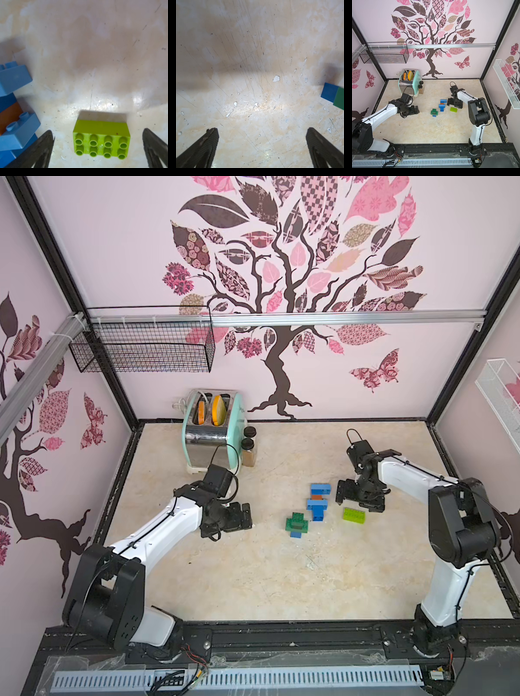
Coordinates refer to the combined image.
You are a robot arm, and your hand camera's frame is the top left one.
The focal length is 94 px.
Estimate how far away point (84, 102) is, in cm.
11.5
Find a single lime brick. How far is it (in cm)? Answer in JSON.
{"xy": [101, 139], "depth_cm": 10.7}
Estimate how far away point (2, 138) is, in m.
0.10
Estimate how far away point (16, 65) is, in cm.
9.9
